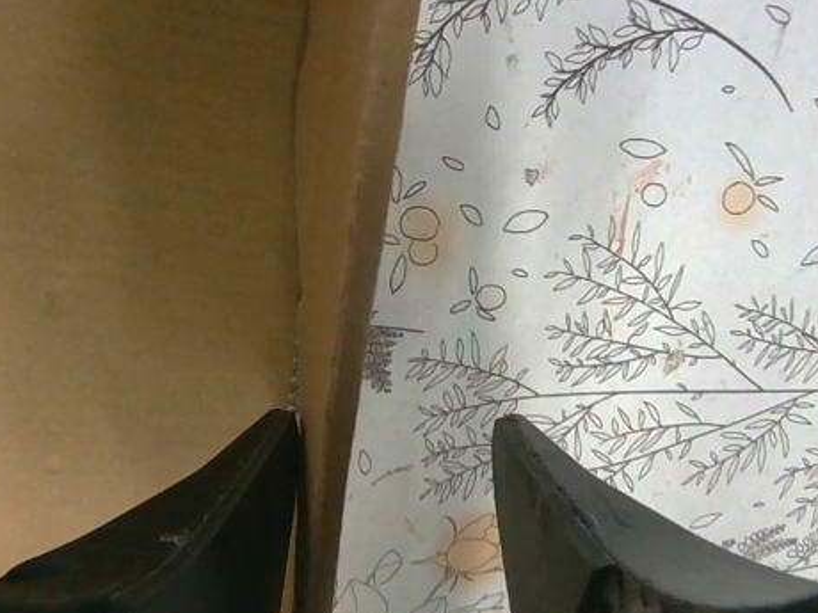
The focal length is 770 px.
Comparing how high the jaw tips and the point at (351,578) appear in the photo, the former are higher.
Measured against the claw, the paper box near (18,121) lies left.
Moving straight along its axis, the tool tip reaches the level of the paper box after 4 cm.
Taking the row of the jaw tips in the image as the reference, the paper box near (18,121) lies above it.
